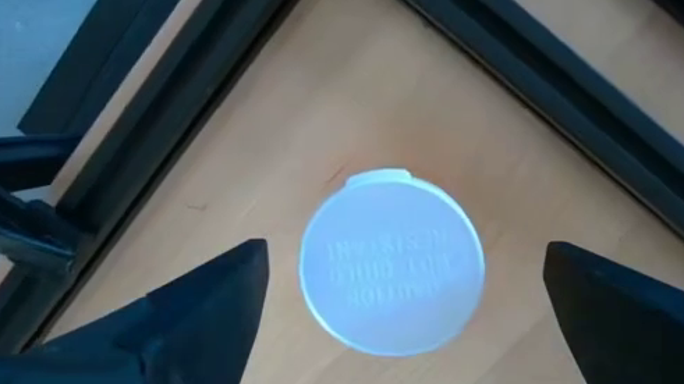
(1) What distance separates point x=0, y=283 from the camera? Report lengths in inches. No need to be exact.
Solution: ~7 in.
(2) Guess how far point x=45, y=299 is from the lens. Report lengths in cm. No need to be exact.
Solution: ~18 cm.
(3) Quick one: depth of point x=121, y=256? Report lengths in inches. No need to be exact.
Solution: ~8 in.
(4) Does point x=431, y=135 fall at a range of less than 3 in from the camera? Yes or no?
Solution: No.
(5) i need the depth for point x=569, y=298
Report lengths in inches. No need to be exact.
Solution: ~4 in.
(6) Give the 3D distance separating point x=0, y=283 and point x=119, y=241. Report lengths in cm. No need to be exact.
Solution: ~4 cm.
